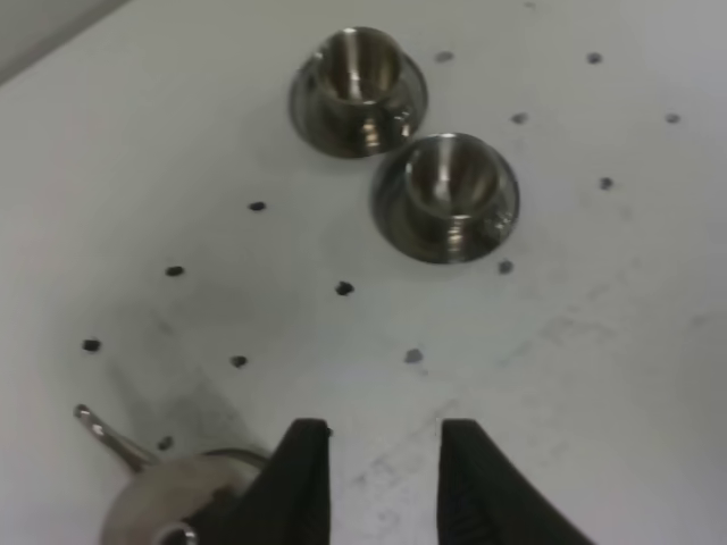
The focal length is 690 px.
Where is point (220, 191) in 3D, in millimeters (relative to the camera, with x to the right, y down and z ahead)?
(-93, -52, 457)

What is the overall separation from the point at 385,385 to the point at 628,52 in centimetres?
28.3

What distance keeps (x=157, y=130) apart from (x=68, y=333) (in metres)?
0.148

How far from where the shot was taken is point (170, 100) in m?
0.482

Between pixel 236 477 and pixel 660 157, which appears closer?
pixel 236 477

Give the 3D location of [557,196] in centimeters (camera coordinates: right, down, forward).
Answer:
(12.5, -4.7, 44.5)

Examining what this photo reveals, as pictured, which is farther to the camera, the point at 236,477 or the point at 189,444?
the point at 189,444

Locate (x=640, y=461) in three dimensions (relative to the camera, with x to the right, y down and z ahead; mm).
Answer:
(156, 107, 390)

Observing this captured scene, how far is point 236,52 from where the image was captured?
49.4cm

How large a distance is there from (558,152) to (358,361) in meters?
0.190

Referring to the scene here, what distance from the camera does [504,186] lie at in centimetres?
43.2

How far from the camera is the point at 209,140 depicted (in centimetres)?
47.1

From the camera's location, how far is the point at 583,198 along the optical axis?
0.444 m

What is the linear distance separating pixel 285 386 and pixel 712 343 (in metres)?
0.253

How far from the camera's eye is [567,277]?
0.427 meters

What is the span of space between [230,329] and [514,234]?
18.7 cm

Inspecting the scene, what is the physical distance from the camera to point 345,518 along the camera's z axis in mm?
388

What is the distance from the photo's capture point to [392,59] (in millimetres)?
441

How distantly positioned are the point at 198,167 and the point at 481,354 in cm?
22.2

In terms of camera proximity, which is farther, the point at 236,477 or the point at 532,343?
the point at 532,343

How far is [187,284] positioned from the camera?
1.431 feet
